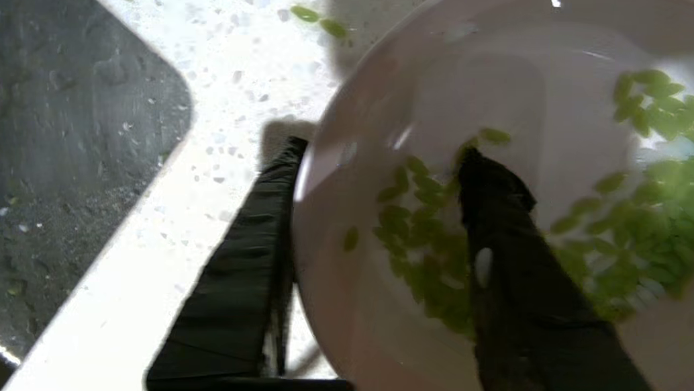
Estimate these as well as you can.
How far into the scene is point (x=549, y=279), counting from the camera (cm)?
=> ~8.3 centimeters
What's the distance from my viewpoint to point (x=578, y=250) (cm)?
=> ~12.5 centimeters
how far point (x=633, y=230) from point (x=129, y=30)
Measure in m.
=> ~0.158 meters
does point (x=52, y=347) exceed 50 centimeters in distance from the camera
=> no
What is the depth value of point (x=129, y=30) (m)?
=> ~0.135 meters
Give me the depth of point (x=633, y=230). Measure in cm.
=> ~12.0 centimeters
